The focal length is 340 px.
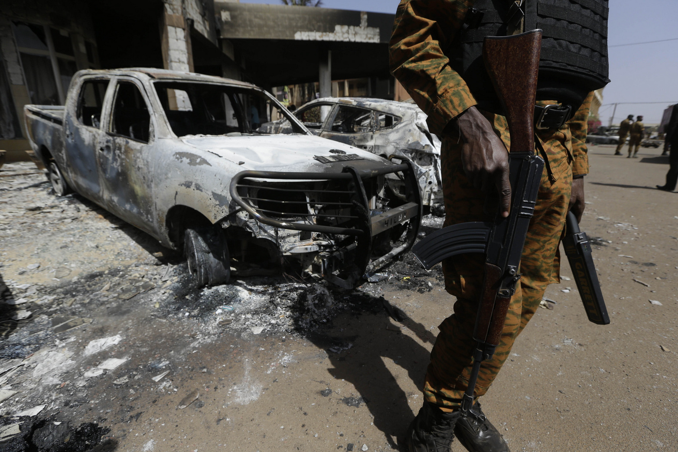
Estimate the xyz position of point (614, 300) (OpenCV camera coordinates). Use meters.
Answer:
(2.31, 0.63, 2.86)

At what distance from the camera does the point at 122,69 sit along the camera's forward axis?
3.27m

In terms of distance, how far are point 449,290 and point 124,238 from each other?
3752mm

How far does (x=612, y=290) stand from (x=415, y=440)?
8.61 ft

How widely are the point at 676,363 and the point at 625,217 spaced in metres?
3.94

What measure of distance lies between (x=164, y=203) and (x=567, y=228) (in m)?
2.69

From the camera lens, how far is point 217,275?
2675 millimetres

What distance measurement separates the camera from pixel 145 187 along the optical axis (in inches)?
112

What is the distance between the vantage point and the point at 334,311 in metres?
2.64

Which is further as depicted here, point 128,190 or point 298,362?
point 128,190

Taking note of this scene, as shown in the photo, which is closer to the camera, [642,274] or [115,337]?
[115,337]

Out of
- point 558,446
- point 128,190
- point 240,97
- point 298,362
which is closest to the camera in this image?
point 558,446

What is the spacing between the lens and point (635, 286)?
3.09 metres

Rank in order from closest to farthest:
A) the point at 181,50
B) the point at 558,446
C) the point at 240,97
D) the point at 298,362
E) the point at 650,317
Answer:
the point at 558,446 → the point at 298,362 → the point at 650,317 → the point at 240,97 → the point at 181,50

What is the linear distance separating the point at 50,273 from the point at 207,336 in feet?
6.09

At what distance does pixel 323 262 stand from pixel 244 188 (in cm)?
71

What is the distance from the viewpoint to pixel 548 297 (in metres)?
2.92

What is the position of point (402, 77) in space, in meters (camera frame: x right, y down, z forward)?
(0.23, -0.54, 1.24)

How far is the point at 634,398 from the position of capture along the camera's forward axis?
1.85 metres

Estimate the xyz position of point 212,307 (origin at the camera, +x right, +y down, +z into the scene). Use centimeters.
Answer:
(-96, 61, 259)

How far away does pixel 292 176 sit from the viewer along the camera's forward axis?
208 cm

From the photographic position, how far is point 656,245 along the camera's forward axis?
405 cm
